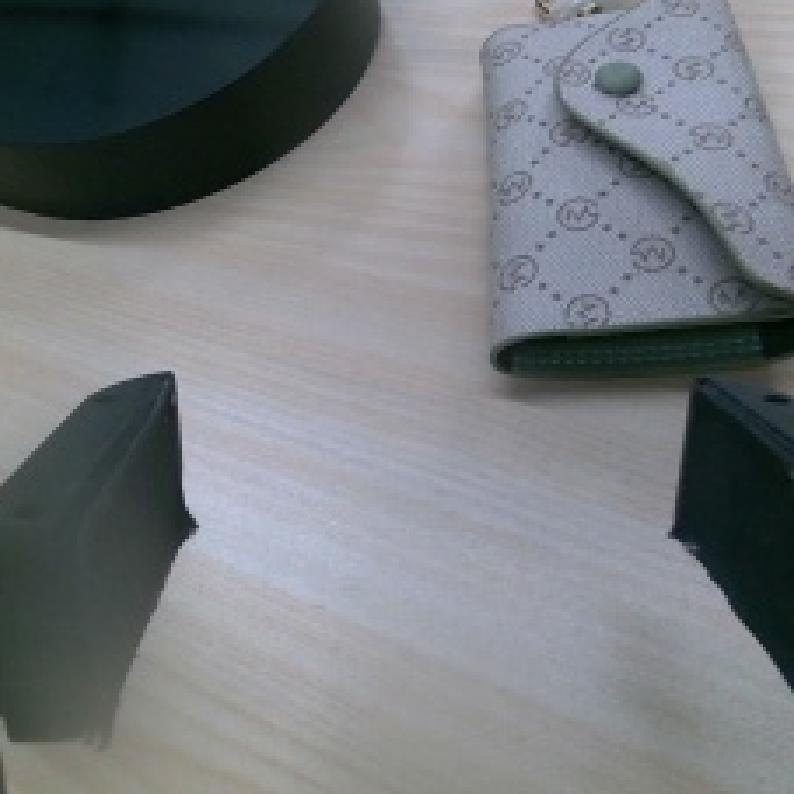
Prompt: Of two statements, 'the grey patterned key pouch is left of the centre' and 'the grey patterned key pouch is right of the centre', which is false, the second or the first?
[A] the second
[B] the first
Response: [B]

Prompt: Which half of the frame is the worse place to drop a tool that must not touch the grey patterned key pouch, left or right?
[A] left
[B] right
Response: [B]

